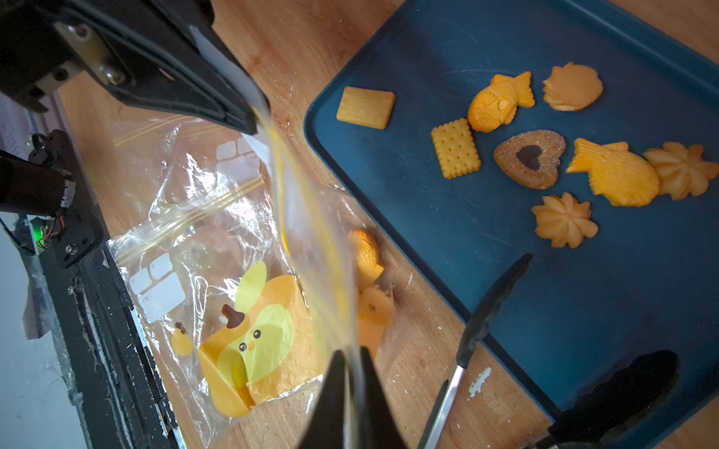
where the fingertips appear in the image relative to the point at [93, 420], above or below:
above
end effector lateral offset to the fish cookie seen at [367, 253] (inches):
right by 0.5
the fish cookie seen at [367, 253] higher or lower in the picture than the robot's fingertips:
higher
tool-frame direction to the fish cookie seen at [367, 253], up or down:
down
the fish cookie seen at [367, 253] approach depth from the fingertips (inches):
5.5
